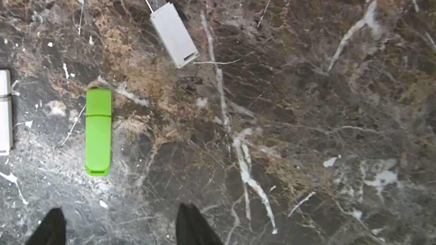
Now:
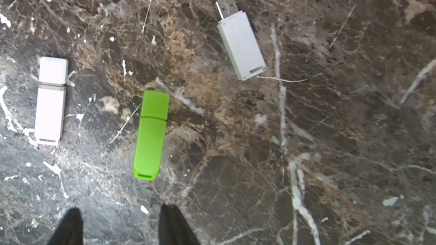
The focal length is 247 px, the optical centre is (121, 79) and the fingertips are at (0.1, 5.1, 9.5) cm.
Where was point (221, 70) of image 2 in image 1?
[159, 61]
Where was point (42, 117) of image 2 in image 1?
out of view
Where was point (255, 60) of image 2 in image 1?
[187, 48]
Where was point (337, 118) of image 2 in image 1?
[272, 92]
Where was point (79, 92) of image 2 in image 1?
[25, 101]
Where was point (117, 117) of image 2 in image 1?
[66, 119]
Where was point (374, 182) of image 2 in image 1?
[313, 147]
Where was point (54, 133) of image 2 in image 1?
[3, 143]
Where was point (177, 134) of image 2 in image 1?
[125, 128]
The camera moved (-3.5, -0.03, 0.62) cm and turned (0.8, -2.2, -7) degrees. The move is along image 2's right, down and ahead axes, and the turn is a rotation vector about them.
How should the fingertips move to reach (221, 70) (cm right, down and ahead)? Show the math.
Same point in image 1: (159, 61)
Lens distortion: small
Corrected for the turn = (159, 61) rotated by (-0.8, 2.2, 7) degrees = (170, 70)
Parallax in x = 170 - 221 = -51 px
Pixels from centre = 170 - 121 = 49 px
Depth = (focal length × move right - pixels from centre × move ahead) / parallax = (247 × (-3.5) - 49 × 0.62) / (-51) = (-864.5 - 30.38) / (-51) = -894.88 / (-51) = 17.5 cm
Right of the camera = (x - centre x) × depth / focal length = (221 - 121) × 17.5 / 247 = 7.1 cm
Down from the camera = (y - centre y) × depth / focal length = (70 - 79) × 17.5 / 247 = -0.6 cm
From the fingertips = (right, down, depth) - fingertips = (7.1, -0.6, 17.5) - (0.1, 5.1, 9.5) = (7.0, -5.7, 8.0) cm
Between the fingers? no
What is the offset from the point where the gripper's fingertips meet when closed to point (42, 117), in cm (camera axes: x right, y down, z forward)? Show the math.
Same point in image 1: out of view, so can't triangulate
Estimated depth ≈ 17.2 cm
Right of the camera ≈ -5.6 cm
Down from the camera ≈ 2.5 cm
From the fingertips = (right, down, depth) - fingertips = (-5.6, 2.5, 17.2) - (0.1, 5.1, 9.5) = (-5.7, -2.6, 7.7) cm
Between the fingers? no
